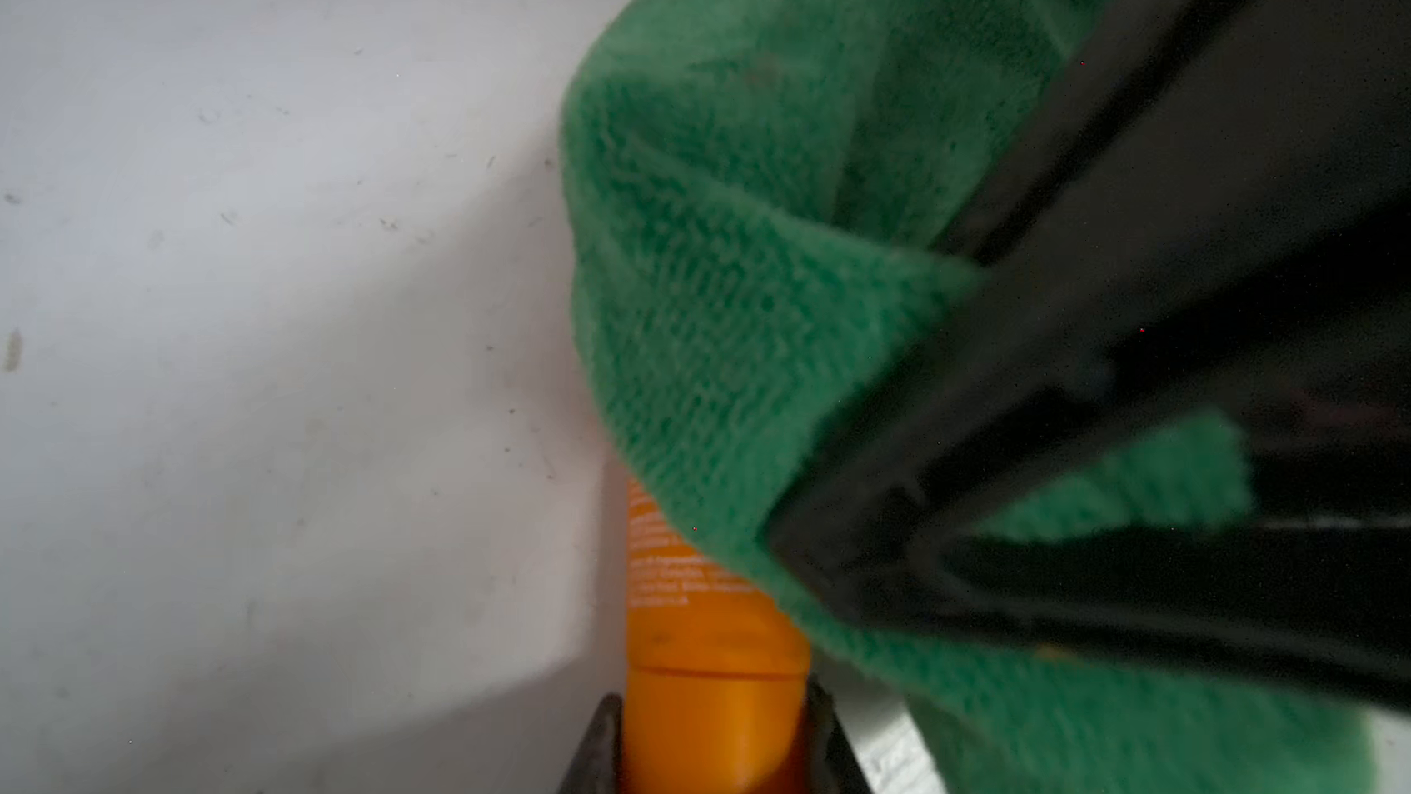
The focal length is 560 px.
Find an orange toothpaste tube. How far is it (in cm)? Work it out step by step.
Pixel: (710, 756)
Edge pixels: (627, 678), (807, 684)
Apparent span = √((807 − 627)² + (684 − 678)²) = 180 px
Real span ≈ 2.8 cm
Distance = focal length × real span / apparent span = 560 × 2.8 / 180 = 8.7 cm
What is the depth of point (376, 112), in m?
0.122
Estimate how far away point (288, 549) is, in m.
0.098
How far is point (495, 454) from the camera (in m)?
0.106
